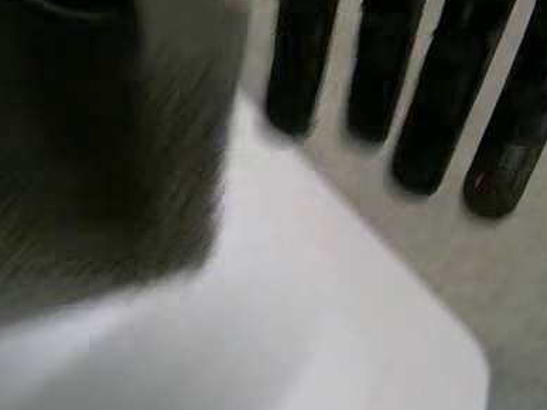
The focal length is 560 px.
What depth would a depth sensor at the camera report for pixel <246, 323> in m? Just the number. -> 0.411
Guess how far pixel <231, 290> is from the lens. Use m. Just the number. -> 0.425
Pixel <414, 307> is less than 1.4 metres from camera, true? -> Yes.
From where this photo was taken, how far away is pixel <498, 335> in m? Just the number. -> 0.647
Length of the straight line joining pixel <414, 307> and pixel <231, 290> in m? Just the number. -> 0.265
